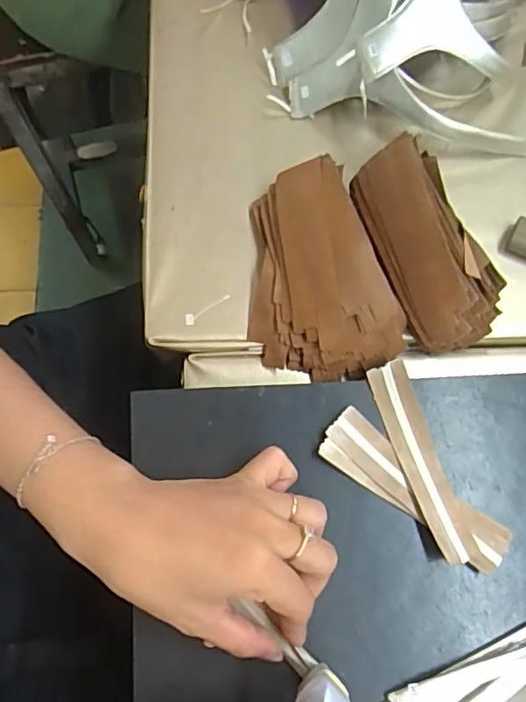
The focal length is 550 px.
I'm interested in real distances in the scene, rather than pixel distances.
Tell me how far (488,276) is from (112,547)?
0.27m

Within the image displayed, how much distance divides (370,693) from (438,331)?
0.22 m

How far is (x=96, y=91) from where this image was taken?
2.572ft

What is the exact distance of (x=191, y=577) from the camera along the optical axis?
24.4 cm

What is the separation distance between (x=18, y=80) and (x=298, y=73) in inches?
19.53

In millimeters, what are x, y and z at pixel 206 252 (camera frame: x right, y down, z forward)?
(-38, -67, 386)

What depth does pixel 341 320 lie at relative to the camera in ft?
1.12

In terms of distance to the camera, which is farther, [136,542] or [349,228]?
[349,228]

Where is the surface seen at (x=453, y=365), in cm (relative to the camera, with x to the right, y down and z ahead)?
(13.3, 1.0, 37.7)

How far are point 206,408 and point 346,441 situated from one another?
0.09m

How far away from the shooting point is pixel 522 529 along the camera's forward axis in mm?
314

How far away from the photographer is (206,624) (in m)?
0.26

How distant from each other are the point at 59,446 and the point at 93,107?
69.2cm

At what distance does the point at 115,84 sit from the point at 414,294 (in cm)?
59.7

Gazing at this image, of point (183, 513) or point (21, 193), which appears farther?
point (21, 193)

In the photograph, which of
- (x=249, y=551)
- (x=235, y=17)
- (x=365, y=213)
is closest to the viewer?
(x=249, y=551)

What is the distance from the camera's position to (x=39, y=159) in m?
0.89

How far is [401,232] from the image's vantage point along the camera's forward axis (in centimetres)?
34.7

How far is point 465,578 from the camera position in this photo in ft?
1.00

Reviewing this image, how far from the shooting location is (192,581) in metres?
0.24

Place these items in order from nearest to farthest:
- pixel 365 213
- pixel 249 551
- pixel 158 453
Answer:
pixel 249 551 < pixel 158 453 < pixel 365 213

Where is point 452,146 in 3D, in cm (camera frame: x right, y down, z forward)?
(13.9, -14.9, 41.1)

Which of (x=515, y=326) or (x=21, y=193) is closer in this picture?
(x=515, y=326)
